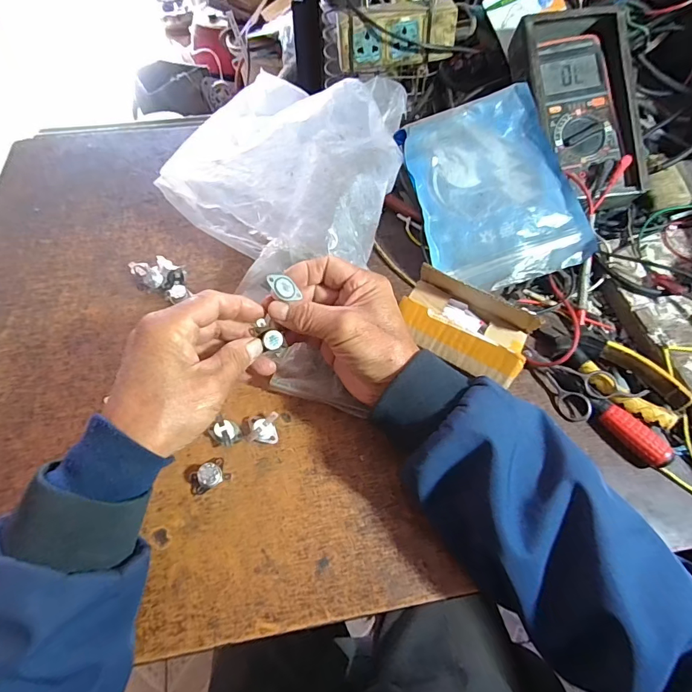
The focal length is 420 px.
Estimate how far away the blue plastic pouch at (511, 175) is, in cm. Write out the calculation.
Endpoints: (461, 106), (529, 281)
True size ≈ 19.5 cm
Size in pixels = √((529 - 461)² + (281 - 106)²) = 188 px
Depth = focal length × true size / size in pixels = 420 × 19.5 / 188 = 43.6 cm
